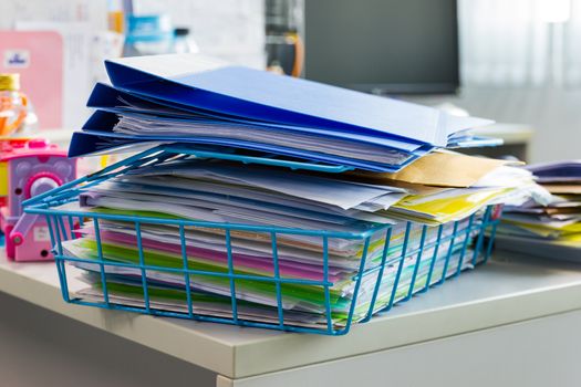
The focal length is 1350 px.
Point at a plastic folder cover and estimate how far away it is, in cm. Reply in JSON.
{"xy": [281, 97], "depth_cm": 114.6}
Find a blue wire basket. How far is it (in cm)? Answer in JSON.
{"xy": [238, 285], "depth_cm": 110.0}
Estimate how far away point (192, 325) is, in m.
1.095
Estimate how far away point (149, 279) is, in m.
1.137
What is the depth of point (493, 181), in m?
1.272
